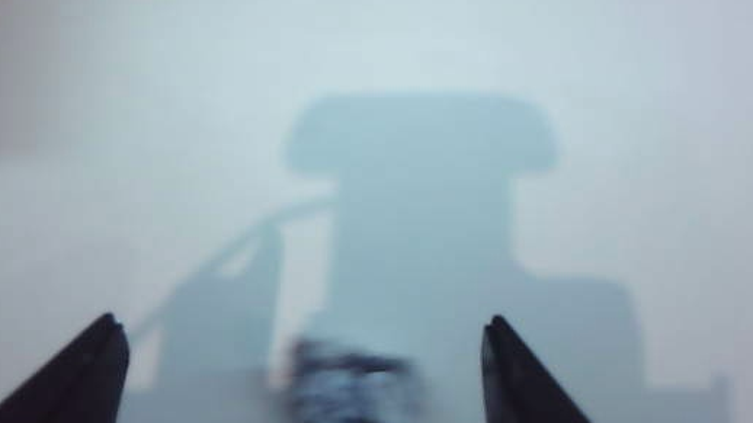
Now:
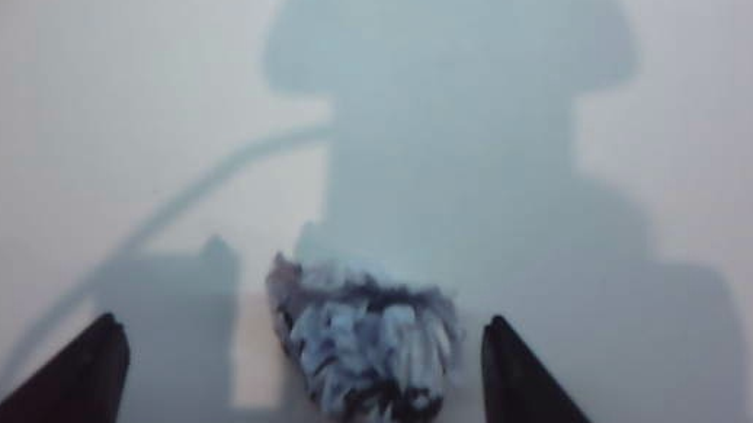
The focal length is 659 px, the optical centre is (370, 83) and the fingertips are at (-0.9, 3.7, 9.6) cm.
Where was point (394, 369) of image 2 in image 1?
[375, 415]
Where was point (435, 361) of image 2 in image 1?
[405, 408]
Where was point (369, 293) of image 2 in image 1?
[359, 362]
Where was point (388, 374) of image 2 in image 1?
[370, 418]
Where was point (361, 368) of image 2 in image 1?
[350, 416]
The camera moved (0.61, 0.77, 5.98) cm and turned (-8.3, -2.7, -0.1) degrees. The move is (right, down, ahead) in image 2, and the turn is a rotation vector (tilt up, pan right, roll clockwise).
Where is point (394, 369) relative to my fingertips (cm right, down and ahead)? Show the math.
In image 1: (375, 415)
Lens distortion: small
Corrected for the turn = (375, 415) rotated by (8.3, 2.7, 0.1) degrees = (404, 303)
Disparity in y = 303 − 369 = -66 px
Pixels from centre = 303 − 83 = 220 px
Depth = (focal length × move down − pixels from centre × move ahead) ÷ disparity = (659 × 0.77 − 220 × 5.98) ÷ (-66) = (507.43 − 1315.6) ÷ (-66) = -808.17 ÷ (-66) = 12.2 cm
Right of the camera = (x − centre x) × depth ÷ focal length = (394 − 370) × 12.2 ÷ 659 = 0.4 cm
Down from the camera = (y − centre y) × depth ÷ focal length = (369 − 83) × 12.2 ÷ 659 = 5.3 cm
Offset = (right, down, depth) − fingertips = (0.4, 5.3, 12.2) − (-0.9, 3.7, 9.6) = (1.3, 1.6, 2.6) cm
Would closing now pinch that exact spot? no
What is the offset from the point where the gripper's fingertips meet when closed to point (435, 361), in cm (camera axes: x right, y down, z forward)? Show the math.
In image 1: (405, 408)
Lens distortion: small
Corrected for the turn = (405, 408) rotated by (8.3, 2.7, 0.1) degrees = (433, 297)
Disparity in y = 297 − 361 = -64 px
Pixels from centre = 297 − 83 = 214 px
Depth = (focal length × move down − pixels from centre × move ahead) ÷ disparity = (659 × 0.77 − 214 × 5.98) ÷ (-64) = (507.43 − 1279.72) ÷ (-64) = -772.29 ÷ (-64) = 12.1 cm
Right of the camera = (x − centre x) × depth ÷ focal length = (435 − 370) × 12.1 ÷ 659 = 1.2 cm
Down from the camera = (y − centre y) × depth ÷ focal length = (361 − 83) × 12.1 ÷ 659 = 5.1 cm
Offset = (right, down, depth) − fingertips = (1.2, 5.1, 12.1) − (-0.9, 3.7, 9.6) = (2.1, 1.4, 2.5) cm
Would closing now pinch that exact spot? no
